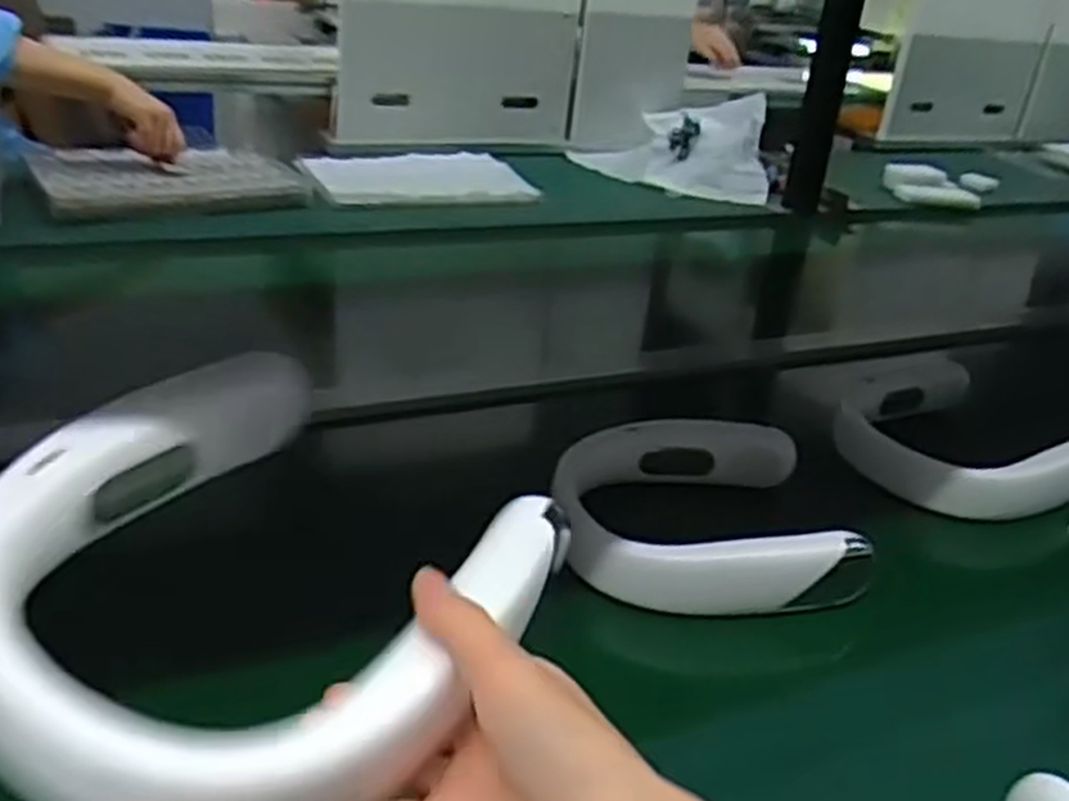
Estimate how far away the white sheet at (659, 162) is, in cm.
165.9
